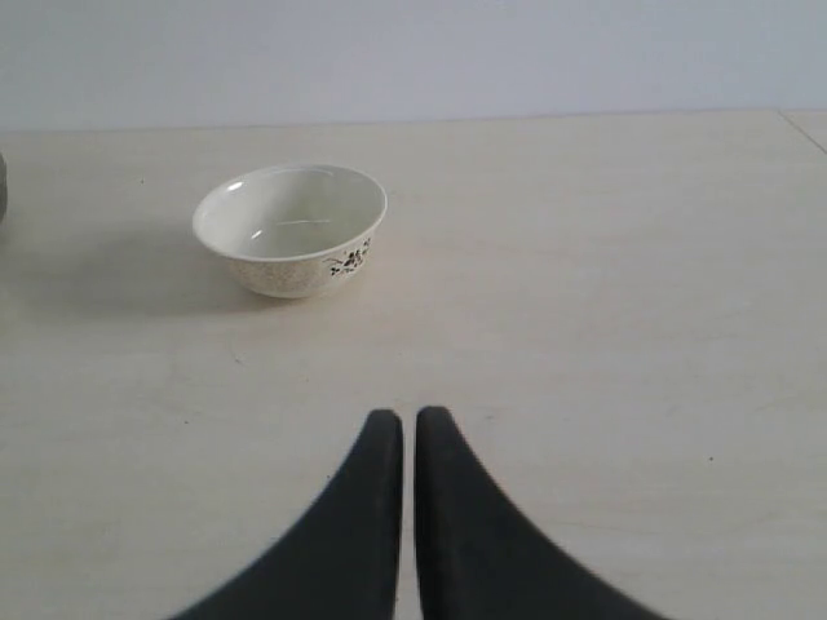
- the table at [619, 323] ↔ the white bowl at [291, 225] distance: 241 mm.
- the white bowl at [291, 225] span across: 111 mm.
- camera-to-table at [619, 323] distance: 401 mm.
- measured depth of the white bowl at [291, 225]: 474 mm.
